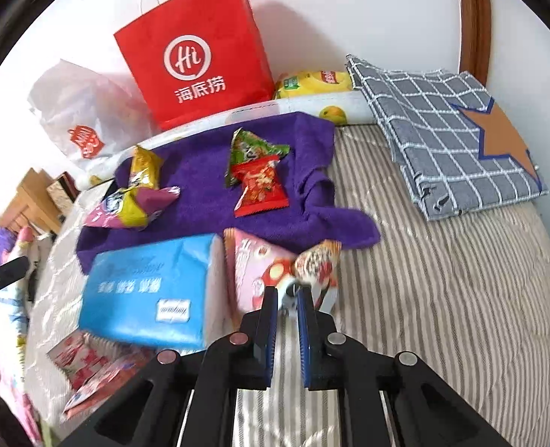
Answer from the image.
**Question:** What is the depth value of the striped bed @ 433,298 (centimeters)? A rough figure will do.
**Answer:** The striped bed @ 433,298 sits about 15cm away.

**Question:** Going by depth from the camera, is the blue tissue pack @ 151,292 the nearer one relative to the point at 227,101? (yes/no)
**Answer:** Yes

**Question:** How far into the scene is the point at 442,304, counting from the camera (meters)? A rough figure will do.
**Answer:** That's 0.15m.

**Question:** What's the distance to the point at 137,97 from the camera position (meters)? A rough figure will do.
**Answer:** Looks like 0.38m.

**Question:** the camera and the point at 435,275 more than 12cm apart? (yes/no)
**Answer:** Yes

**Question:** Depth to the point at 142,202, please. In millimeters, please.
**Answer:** Estimated at 249mm.

